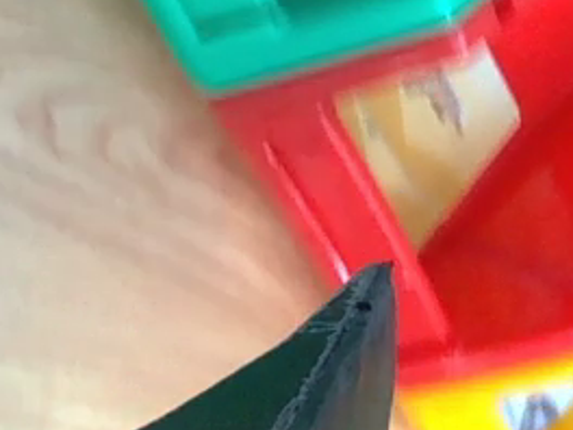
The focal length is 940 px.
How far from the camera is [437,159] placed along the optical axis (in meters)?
0.324

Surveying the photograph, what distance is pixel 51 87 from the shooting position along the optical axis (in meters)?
0.249

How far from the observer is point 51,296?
26.2 centimetres

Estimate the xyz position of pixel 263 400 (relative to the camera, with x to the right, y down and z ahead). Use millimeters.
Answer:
(-2, 18, 93)

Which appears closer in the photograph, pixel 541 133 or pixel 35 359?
pixel 35 359

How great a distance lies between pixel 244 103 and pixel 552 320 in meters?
0.118

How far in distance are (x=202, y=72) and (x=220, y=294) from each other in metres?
0.081

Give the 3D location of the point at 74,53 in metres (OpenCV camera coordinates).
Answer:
(-0.051, -0.041, 0.250)

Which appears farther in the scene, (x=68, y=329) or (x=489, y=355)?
(x=489, y=355)

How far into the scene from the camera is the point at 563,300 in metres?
0.287

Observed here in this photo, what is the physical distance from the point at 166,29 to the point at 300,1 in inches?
1.27

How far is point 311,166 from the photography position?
0.827 feet

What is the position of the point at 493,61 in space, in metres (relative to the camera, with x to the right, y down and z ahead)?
(0.074, -0.055, 0.332)

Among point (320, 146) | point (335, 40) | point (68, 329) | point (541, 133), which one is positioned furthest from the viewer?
point (541, 133)

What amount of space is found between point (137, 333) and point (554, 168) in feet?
0.511

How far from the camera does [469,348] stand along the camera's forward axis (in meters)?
0.291

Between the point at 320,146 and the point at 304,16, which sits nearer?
the point at 304,16

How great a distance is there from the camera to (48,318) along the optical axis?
0.263 metres

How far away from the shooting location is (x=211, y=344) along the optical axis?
0.295m

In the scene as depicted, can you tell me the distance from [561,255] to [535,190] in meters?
0.037

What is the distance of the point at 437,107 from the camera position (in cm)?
31.7

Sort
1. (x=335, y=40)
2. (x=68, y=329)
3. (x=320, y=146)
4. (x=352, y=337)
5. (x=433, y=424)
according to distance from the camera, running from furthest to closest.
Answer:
(x=433, y=424), (x=68, y=329), (x=320, y=146), (x=335, y=40), (x=352, y=337)

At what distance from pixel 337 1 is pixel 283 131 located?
0.038m
